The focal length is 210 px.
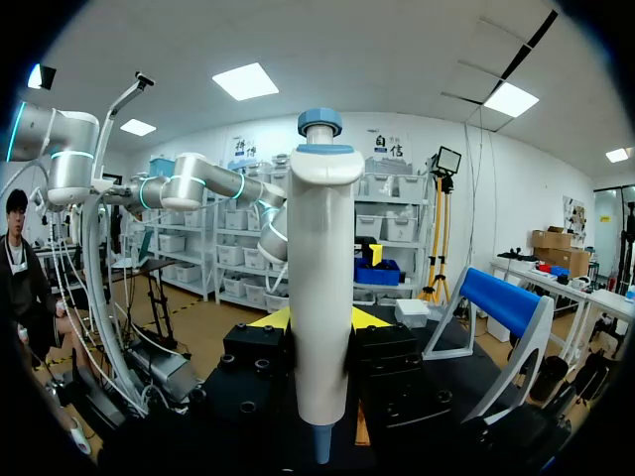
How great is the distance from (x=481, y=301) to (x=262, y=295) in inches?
84.83

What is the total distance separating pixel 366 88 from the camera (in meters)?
1.927

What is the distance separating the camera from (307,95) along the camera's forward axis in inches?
84.85

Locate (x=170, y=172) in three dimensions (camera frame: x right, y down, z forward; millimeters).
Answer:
(-2643, -1041, 2843)

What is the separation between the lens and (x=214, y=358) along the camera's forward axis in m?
1.280

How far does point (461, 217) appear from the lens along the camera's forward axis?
224.5cm

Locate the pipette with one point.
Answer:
(322, 298)

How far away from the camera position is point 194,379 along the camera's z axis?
854 millimetres

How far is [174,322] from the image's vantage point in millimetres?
1631

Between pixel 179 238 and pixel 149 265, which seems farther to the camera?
pixel 179 238

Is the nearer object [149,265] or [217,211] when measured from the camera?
[149,265]

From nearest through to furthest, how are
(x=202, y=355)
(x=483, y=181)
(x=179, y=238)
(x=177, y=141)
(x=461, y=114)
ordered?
(x=202, y=355) → (x=461, y=114) → (x=483, y=181) → (x=179, y=238) → (x=177, y=141)

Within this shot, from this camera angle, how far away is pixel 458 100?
1712 millimetres

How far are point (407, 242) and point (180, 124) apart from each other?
12.328 feet

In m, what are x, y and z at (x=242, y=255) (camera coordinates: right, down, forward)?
(-0.940, 0.280, 2.355)

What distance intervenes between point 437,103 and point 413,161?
2.773ft

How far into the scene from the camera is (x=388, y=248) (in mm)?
2435

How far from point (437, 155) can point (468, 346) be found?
5.484ft
